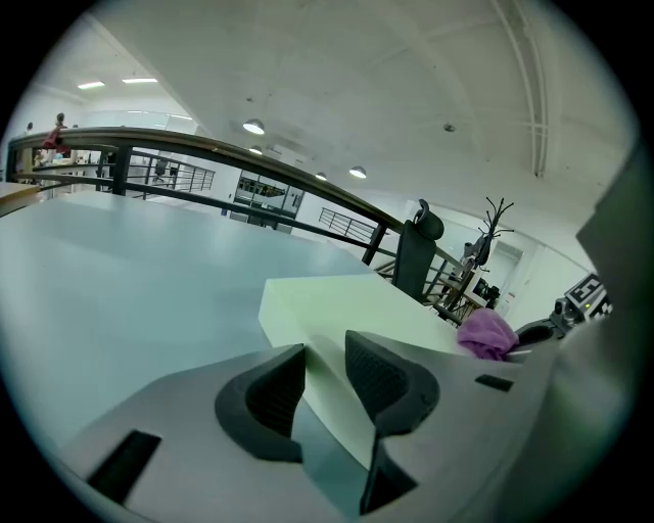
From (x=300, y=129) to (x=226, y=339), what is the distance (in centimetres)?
524.3

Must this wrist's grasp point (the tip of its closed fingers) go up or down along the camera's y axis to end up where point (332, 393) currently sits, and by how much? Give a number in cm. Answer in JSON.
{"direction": "down", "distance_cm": 3.3}

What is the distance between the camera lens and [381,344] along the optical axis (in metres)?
0.087

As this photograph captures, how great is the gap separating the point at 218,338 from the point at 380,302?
7.38 inches

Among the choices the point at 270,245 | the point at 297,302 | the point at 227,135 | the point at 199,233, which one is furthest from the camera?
the point at 227,135

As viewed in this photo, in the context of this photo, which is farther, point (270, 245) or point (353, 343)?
point (270, 245)

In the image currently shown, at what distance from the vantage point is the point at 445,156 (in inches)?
105.62

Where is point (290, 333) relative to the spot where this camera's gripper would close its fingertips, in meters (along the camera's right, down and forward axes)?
(-0.037, 0.006, 0.005)

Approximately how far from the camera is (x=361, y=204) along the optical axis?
802mm

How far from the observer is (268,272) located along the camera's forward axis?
0.270 meters

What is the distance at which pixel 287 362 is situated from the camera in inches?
3.29

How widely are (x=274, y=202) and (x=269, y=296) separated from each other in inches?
276.35

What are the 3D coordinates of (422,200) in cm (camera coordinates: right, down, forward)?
(52.9, -33.1, 75.0)

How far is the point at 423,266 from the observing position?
877 mm

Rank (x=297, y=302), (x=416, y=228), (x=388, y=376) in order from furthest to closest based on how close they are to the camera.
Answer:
1. (x=416, y=228)
2. (x=297, y=302)
3. (x=388, y=376)

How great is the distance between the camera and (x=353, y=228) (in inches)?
224.35

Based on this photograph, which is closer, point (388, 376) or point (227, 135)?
point (388, 376)

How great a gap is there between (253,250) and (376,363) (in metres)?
0.331

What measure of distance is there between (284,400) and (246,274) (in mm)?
202

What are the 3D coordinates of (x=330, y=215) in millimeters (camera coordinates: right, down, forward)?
(130, -1878, 6274)

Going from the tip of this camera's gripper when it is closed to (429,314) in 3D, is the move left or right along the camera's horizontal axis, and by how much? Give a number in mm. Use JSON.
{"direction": "right", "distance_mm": 154}

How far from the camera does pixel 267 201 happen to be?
6175 mm

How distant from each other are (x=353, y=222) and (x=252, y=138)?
476.0 centimetres

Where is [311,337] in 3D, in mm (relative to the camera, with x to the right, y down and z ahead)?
(-12, 56, 103)

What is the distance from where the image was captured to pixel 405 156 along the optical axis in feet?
10.976

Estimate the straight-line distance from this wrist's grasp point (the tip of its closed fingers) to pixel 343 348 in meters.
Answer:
0.014

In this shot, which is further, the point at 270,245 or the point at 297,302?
the point at 270,245
